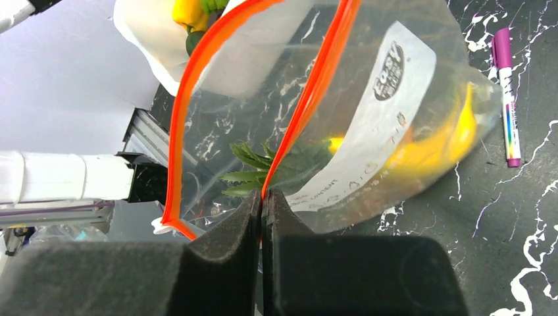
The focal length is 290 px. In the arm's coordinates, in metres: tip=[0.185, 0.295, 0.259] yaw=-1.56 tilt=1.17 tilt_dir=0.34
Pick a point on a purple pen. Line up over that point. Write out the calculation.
Purple pen: pixel (501, 41)
Where the gripper would land: (390, 203)
Error right in the picture ≈ 0.126 m
Error up in the picture ≈ 0.160 m
Picture right, in the arm's axes = (cos(yaw), sin(yaw)) = (cos(-1.56), sin(-1.56)) = (0.011, -1.000)
Picture up, in the arm's axes = (-sin(yaw), cos(yaw)) = (1.000, 0.011)
Move = error right × picture right + error up × picture up = 0.126 × (0.011, -1.000) + 0.160 × (1.000, 0.011) = (0.161, -0.124) m
Target = tip + move = (0.185, 0.295) + (0.161, -0.124) = (0.346, 0.171) m
Distance to move = √(0.161² + (-0.124)²) = 0.203 m
Lined up before moving (within 0.02 m)? 0.203 ≥ 0.02, so no
